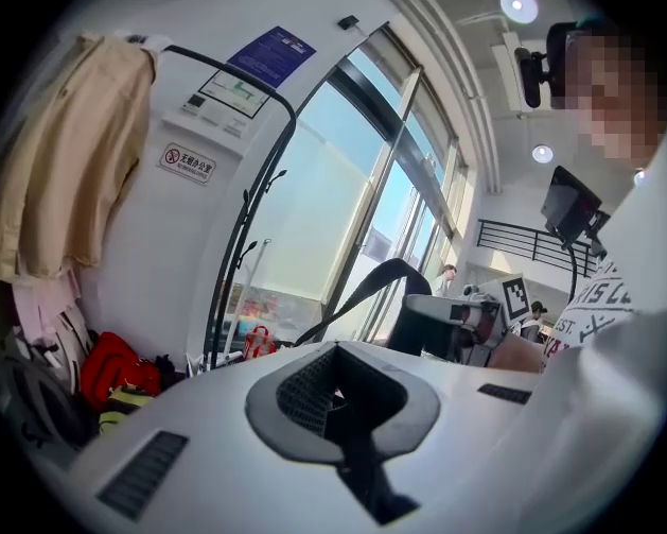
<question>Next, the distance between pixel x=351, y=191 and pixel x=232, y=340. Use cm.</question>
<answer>approximately 169.4 centimetres</answer>
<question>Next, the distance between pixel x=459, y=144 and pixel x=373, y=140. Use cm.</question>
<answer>approximately 300.6 centimetres</answer>
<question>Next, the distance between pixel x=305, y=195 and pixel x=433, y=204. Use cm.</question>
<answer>approximately 206.9 centimetres</answer>
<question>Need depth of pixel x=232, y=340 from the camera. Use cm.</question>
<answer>approximately 117.9 centimetres</answer>
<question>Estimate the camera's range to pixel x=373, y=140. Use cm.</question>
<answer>approximately 137.7 centimetres</answer>
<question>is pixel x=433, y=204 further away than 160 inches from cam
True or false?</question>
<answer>false</answer>
